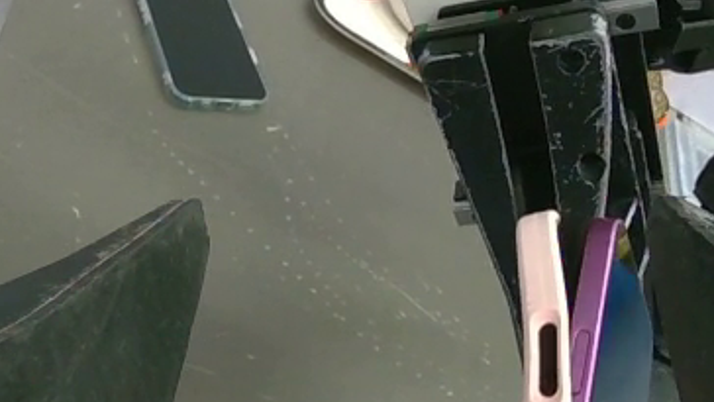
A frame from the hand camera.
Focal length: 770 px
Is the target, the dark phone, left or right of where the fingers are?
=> left
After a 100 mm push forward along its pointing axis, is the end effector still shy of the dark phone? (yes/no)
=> yes
